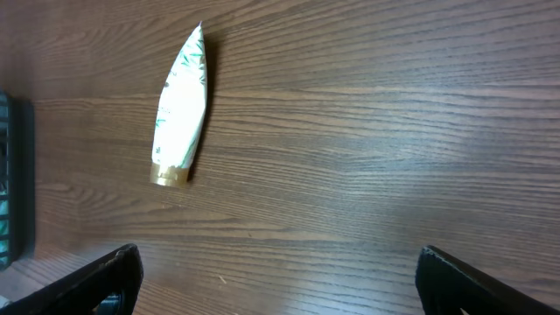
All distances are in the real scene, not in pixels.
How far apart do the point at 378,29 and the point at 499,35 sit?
10.6cm

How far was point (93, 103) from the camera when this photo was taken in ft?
1.630

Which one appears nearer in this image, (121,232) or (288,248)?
(288,248)

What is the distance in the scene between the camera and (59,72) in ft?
1.791

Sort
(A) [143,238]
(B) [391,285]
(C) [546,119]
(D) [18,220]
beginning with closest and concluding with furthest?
(C) [546,119]
(B) [391,285]
(A) [143,238]
(D) [18,220]

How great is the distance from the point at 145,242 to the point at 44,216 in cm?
28.3

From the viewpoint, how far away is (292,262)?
13.00 inches

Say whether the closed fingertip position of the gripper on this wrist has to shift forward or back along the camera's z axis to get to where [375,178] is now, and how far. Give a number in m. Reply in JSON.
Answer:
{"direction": "forward", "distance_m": 0.200}

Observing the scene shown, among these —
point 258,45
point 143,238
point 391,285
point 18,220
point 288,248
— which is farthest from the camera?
point 18,220

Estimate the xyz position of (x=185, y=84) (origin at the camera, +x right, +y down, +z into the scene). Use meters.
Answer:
(-0.116, -0.090, 0.357)

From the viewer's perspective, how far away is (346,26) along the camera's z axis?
0.313 metres

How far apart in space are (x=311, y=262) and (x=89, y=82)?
0.487 m

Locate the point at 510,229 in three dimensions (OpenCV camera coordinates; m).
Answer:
(0.204, 0.064, 0.246)

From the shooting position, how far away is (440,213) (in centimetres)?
26.9

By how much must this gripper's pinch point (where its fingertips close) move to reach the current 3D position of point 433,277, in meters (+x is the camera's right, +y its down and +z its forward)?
(0.047, 0.002, -0.010)

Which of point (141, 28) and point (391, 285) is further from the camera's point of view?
point (141, 28)

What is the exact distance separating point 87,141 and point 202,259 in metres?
0.311

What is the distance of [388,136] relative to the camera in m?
0.290

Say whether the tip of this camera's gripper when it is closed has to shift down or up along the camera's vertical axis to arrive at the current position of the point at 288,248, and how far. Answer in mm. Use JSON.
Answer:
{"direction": "down", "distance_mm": 74}

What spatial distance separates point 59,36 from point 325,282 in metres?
0.654

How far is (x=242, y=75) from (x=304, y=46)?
87mm

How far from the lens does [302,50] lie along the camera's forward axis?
334 millimetres

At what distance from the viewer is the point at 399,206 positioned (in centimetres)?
28.4

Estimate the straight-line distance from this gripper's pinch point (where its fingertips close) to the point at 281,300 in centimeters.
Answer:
27.6

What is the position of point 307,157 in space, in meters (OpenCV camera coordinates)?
(0.035, 0.002, 0.327)

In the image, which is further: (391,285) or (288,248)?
(288,248)

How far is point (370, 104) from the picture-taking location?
29.9 centimetres
